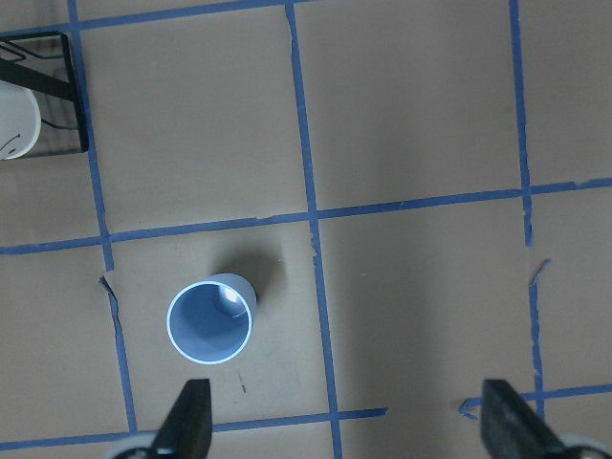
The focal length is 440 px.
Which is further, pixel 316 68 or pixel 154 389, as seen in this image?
pixel 154 389

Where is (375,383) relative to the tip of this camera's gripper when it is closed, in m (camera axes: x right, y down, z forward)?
(0.065, 0.124, 0.361)

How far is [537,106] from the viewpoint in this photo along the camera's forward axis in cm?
48.9

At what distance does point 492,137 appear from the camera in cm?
49.3

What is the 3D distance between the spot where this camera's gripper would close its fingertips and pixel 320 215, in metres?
0.35

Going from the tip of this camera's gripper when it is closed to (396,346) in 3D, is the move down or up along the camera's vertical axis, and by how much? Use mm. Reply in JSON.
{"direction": "down", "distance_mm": 79}

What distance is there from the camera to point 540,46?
484 mm

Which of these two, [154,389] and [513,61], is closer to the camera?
[513,61]

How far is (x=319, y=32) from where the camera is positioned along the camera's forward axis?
487 millimetres

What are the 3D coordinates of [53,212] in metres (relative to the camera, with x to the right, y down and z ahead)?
(-0.297, -0.019, 0.511)

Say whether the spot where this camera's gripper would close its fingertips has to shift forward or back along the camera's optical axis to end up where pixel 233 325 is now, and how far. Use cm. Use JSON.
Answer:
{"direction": "forward", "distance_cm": 33.4}

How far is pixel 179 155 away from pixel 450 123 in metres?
0.31

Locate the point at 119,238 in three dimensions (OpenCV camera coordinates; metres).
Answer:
(-0.221, 0.011, 0.512)

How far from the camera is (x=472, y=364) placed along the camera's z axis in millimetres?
516

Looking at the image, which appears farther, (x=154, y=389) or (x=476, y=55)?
(x=154, y=389)

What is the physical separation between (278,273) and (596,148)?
15.10 inches

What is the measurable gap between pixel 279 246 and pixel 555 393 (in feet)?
1.20

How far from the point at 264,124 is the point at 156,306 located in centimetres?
24.6

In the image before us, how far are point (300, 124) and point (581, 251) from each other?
1.148 ft

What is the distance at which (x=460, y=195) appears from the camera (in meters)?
0.50

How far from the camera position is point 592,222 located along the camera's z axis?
499 millimetres

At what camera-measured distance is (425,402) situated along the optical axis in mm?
522

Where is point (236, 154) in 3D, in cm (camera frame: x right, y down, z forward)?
(-8.3, -8.4, 50.1)

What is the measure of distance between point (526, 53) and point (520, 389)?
383mm

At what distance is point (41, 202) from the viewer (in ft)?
1.67
